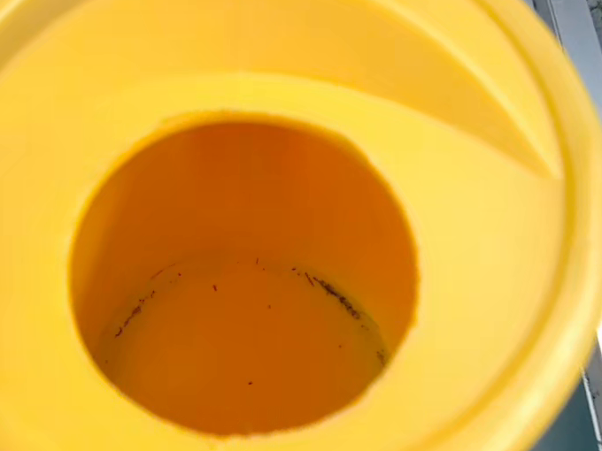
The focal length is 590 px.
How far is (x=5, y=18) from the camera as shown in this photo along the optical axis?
0.068 metres

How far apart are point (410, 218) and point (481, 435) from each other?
0.022 metres

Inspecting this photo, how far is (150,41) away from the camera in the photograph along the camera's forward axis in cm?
7.1

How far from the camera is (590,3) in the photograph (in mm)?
338

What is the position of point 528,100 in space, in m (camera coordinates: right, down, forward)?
(0.026, -0.013, 0.074)

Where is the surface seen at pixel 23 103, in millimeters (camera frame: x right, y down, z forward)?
(-33, -13, 66)

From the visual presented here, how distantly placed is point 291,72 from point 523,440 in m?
0.045

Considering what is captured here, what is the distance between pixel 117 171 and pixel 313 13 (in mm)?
30

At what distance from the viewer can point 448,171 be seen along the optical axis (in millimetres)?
71

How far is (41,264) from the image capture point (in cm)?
6.1

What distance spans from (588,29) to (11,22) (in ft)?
1.059

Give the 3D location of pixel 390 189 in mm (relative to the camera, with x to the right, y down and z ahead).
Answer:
(10, -4, 71)

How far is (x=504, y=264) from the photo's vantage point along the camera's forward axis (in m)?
0.067

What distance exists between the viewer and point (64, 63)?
2.69 inches

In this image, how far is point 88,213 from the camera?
0.216 ft

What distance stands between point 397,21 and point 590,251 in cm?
3.2

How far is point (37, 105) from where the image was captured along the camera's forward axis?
6.6 cm
